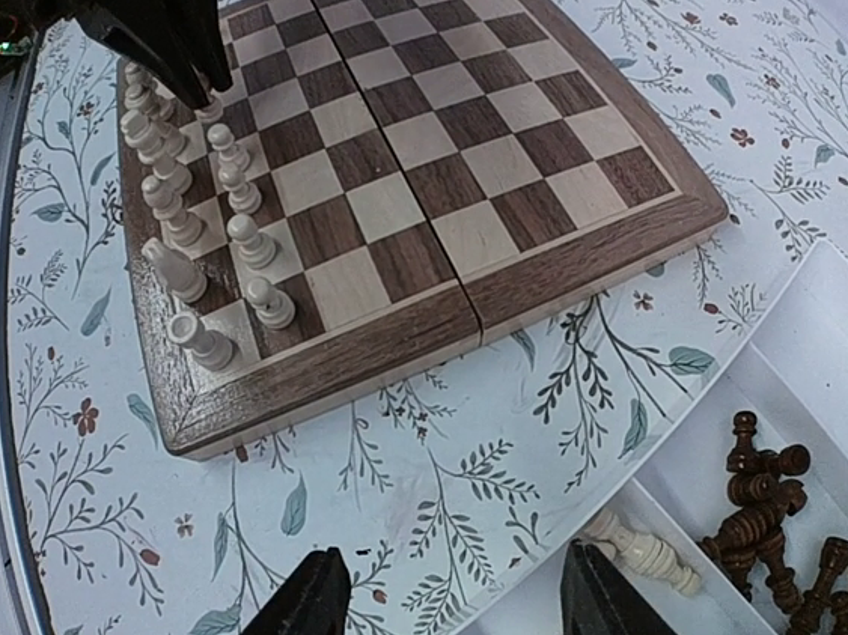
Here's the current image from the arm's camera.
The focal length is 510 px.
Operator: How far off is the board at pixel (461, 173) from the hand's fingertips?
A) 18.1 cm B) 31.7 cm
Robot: A) 18.1 cm
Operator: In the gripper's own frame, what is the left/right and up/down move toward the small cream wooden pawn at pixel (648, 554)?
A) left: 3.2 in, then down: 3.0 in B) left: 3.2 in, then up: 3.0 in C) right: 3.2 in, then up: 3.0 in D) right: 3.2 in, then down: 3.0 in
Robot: D) right: 3.2 in, then down: 3.0 in
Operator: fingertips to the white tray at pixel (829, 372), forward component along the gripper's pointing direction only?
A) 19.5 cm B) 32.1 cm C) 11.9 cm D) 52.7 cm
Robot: C) 11.9 cm
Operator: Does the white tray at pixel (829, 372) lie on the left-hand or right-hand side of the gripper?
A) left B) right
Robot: B) right
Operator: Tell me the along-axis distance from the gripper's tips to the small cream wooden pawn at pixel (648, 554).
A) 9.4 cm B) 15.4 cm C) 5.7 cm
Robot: C) 5.7 cm
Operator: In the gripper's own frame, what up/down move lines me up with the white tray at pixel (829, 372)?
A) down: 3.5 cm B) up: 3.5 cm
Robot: A) down: 3.5 cm
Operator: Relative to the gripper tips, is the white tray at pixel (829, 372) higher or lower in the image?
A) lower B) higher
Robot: B) higher
